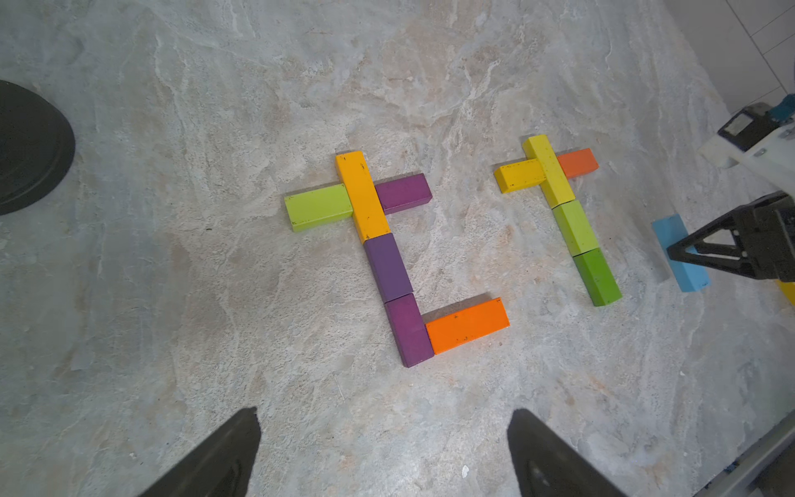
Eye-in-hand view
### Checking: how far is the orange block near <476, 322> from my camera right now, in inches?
Its depth is about 10.6 inches.

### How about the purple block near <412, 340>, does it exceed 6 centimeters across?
nope

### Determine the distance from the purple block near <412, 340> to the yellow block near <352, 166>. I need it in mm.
That's roughly 169 millimeters.

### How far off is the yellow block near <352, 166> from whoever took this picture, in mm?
I'd say 280 millimeters.

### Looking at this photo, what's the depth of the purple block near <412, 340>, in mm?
I'd say 252 millimeters.

